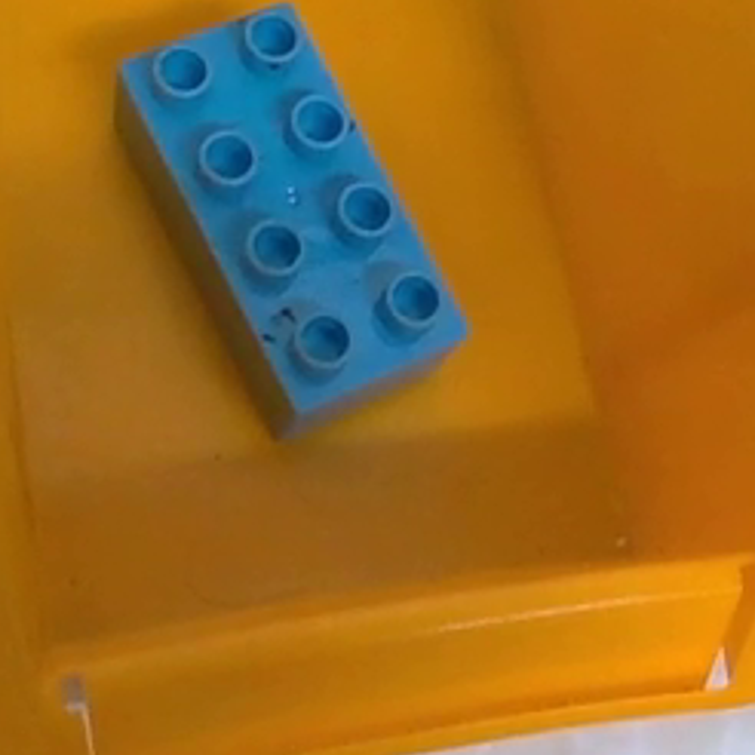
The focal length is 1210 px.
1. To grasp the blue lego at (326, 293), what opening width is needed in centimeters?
Approximately 3.4cm.
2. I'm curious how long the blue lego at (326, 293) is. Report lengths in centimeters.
around 6.3cm
